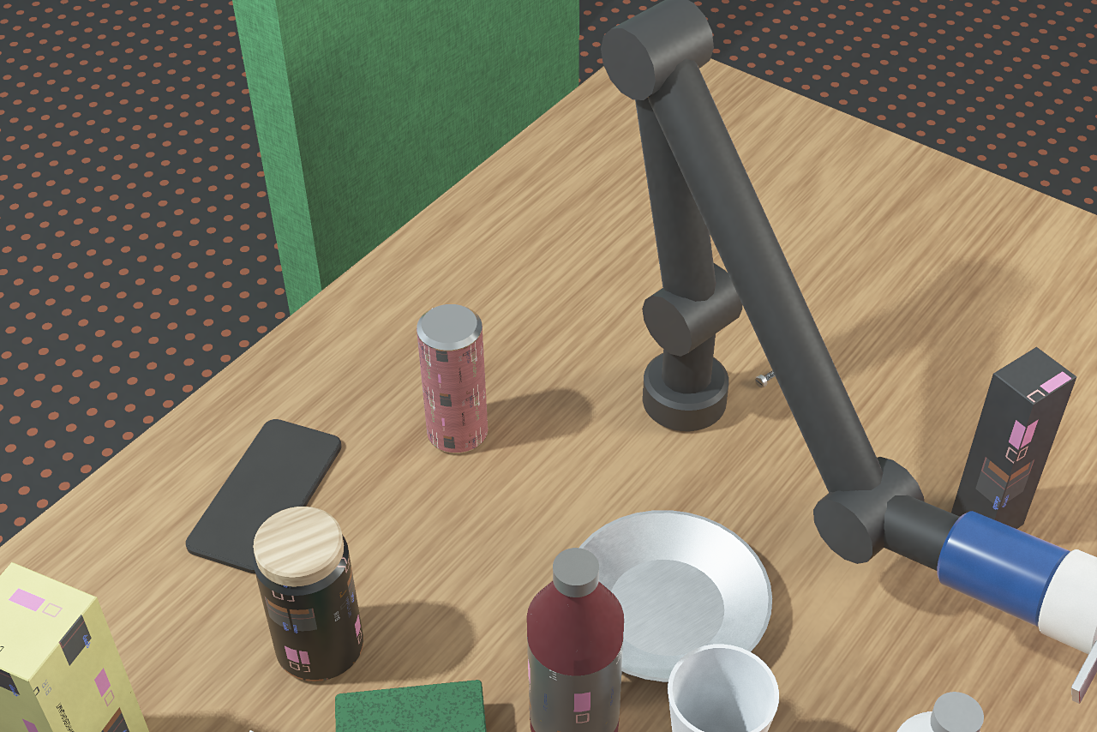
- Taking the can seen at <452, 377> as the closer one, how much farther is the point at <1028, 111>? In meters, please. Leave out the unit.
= 1.94
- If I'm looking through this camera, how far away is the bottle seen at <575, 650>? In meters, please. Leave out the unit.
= 0.97
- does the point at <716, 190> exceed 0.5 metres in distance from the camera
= Yes.
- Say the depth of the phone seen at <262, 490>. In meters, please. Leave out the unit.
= 1.24
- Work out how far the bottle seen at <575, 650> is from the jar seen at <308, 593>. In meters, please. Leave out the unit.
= 0.20
